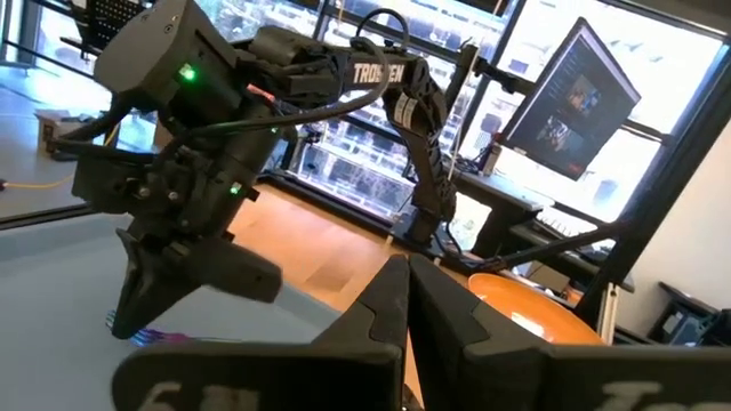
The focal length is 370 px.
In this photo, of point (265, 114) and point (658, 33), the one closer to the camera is point (265, 114).
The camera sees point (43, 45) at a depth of 11 ft.
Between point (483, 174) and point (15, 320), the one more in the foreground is point (15, 320).
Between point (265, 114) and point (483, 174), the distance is 4 ft.
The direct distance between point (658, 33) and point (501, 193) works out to 8 ft.
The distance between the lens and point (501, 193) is 4 ft.
